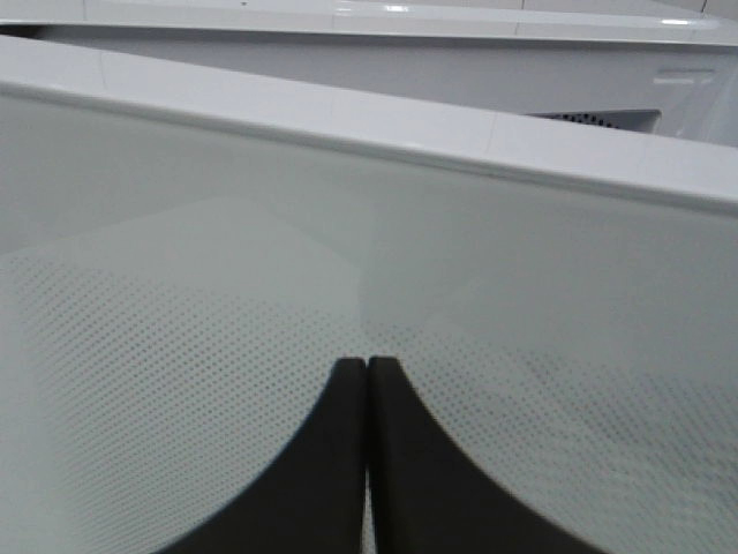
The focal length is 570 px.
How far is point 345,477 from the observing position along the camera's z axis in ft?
0.25

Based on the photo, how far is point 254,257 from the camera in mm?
127

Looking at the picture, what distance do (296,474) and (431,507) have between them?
19mm

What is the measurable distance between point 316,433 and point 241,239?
0.176 feet

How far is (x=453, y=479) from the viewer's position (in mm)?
74

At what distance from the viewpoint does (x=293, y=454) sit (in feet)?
0.27

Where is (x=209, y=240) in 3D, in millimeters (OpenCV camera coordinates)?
(-35, -3, 128)

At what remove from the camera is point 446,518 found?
6.4 centimetres

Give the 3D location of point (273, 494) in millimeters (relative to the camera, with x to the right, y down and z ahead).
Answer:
(-11, 30, 71)

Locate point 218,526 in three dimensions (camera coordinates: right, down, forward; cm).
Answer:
(-1.6, 3.0, 6.3)

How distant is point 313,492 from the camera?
0.232ft

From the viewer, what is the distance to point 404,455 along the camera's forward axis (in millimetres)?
80

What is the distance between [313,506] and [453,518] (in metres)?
0.02

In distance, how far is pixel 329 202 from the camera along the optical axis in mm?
118

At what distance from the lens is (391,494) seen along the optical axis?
7.1 cm
